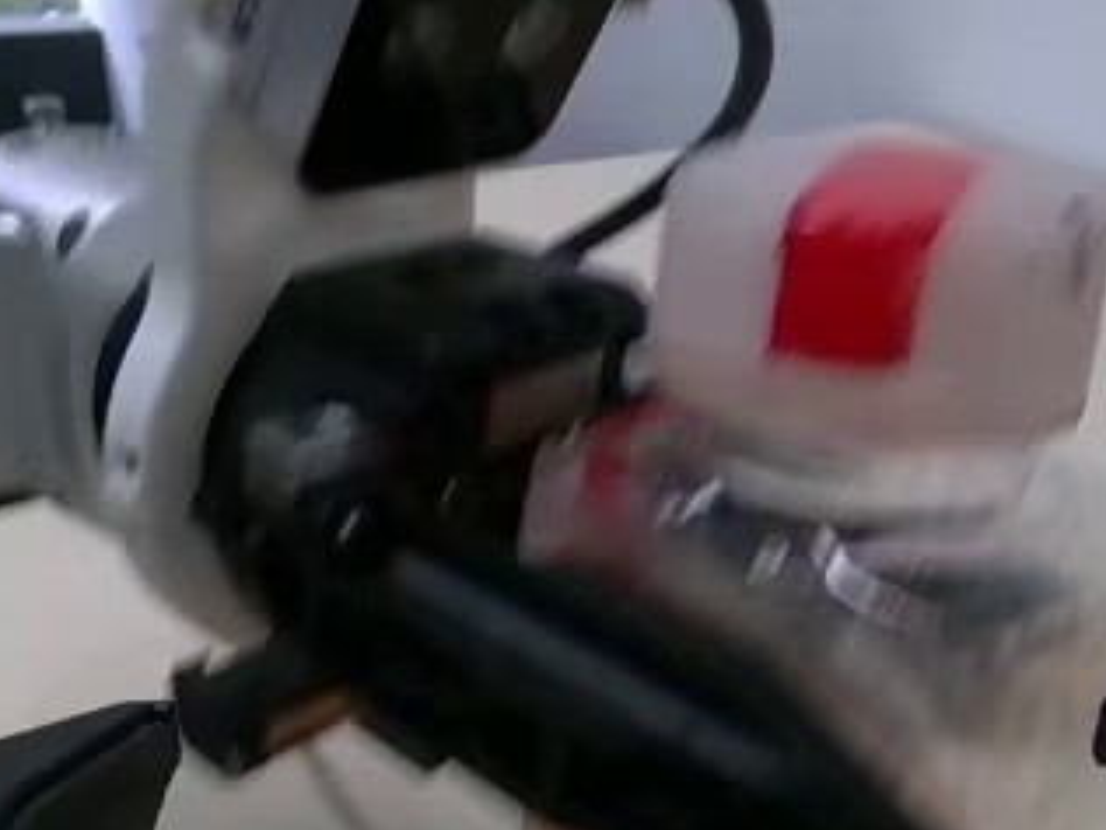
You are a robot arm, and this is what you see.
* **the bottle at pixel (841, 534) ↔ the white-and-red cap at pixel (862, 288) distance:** 0.9 inches
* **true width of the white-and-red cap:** 1.1 inches
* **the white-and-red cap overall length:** 1.6 inches
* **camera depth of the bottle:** 5.0 inches
